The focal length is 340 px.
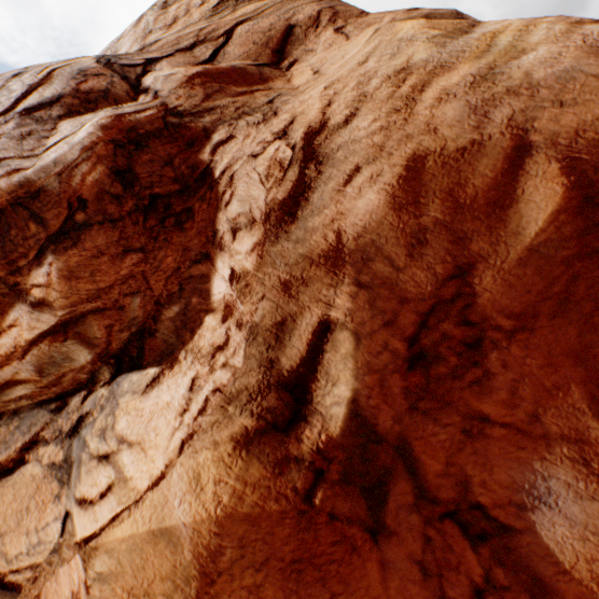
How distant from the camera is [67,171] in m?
7.06

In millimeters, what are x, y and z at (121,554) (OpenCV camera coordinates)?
(-2210, 3159, 4459)

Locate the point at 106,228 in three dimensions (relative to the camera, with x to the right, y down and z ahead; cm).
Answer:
(-388, -143, 699)

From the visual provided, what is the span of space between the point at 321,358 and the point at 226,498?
2119mm

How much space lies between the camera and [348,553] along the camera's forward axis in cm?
425

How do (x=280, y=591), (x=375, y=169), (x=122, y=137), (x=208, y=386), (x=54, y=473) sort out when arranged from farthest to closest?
1. (x=122, y=137)
2. (x=54, y=473)
3. (x=208, y=386)
4. (x=375, y=169)
5. (x=280, y=591)

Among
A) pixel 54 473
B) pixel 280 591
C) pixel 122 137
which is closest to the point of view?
pixel 280 591

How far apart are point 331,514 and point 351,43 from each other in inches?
387

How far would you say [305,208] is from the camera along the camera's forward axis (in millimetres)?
5432

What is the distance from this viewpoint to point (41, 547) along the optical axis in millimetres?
5377

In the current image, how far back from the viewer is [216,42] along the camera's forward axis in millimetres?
10244

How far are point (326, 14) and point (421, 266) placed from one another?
8.75m

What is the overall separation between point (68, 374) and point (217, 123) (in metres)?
5.91

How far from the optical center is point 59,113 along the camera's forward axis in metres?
8.57

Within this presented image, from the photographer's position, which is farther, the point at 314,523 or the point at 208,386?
the point at 208,386

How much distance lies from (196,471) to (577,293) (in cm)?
536

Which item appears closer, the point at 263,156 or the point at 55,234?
the point at 263,156

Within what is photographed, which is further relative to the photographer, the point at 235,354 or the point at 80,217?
the point at 80,217

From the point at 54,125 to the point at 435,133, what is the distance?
892 centimetres

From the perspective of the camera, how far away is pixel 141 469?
195 inches

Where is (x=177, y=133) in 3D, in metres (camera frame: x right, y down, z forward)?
(-2.56, -3.50, 7.18)

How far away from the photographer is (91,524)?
15.8ft

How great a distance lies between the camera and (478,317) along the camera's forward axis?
179 inches
